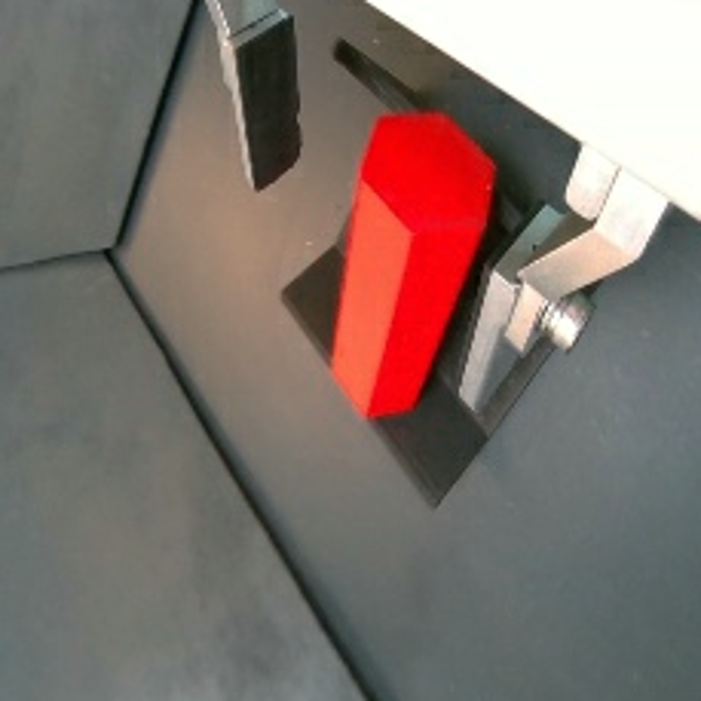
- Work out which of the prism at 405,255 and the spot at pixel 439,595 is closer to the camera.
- In this photo, of the prism at 405,255 and the spot at pixel 439,595, the one closer to the camera is the prism at 405,255.
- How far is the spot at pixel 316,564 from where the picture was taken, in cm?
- The spot at pixel 316,564 appears at a camera distance of 31.8 centimeters.
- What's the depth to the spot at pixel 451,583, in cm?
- Relative to the camera, the spot at pixel 451,583 sits at a depth of 26.8 centimeters.
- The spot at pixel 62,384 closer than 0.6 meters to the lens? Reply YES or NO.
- YES
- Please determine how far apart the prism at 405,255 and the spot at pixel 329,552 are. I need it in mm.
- The actual distance between the prism at 405,255 and the spot at pixel 329,552 is close to 197 millimeters.
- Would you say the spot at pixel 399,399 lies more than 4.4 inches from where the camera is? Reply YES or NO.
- YES
